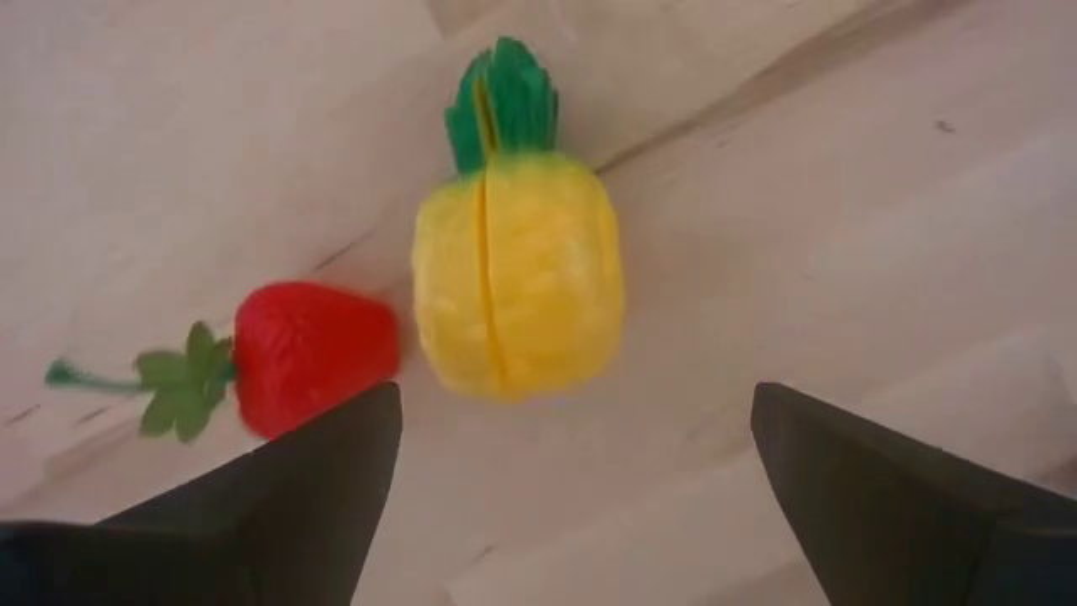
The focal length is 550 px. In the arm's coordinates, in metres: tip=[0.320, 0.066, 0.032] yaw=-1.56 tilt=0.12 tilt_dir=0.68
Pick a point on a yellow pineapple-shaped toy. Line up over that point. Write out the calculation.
Yellow pineapple-shaped toy: at (517, 268)
Going straight down, the gripper lands at: (585, 385)
Error right in the image ≈ -0.014 m
Error up in the image ≈ 0.025 m
Image right, in the arm's axes = (cos(yaw), sin(yaw)) = (cos(-1.56), sin(-1.56)) = (0.011, -1.000)
Image up, in the arm's axes = (-sin(yaw), cos(yaw)) = (1.000, 0.011)
Move = error right * image right + error up * image up = -0.014 * (0.011, -1.000) + 0.025 * (1.000, 0.011) = (0.025, 0.014) m
Goal = tip + move = (0.320, 0.066) + (0.025, 0.014) = (0.345, 0.080) m
Distance to move = sqrt(0.025^2 + 0.014^2) = 0.029 m
Lined up already (within 0.02 m)? 0.029 >= 0.02, so no
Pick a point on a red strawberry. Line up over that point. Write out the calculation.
Red strawberry: at (312, 357)
Going straight down, the gripper lands at: (585, 385)
Error right in the image ≈ -0.064 m
Error up in the image ≈ 0.001 m
Image right, in the arm's axes = (cos(yaw), sin(yaw)) = (cos(-1.56), sin(-1.56)) = (0.011, -1.000)
Image up, in the arm's axes = (-sin(yaw), cos(yaw)) = (1.000, 0.011)
Move = error right * image right + error up * image up = -0.064 * (0.011, -1.000) + 0.001 * (1.000, 0.011) = (0.000, 0.064) m
Goal = tip + move = (0.320, 0.066) + (0.000, 0.064) = (0.320, 0.130) m
Distance to move = sqrt(0.000^2 + 0.064^2) = 0.064 m
Lined up already (within 0.02 m)? 0.064 >= 0.02, so no
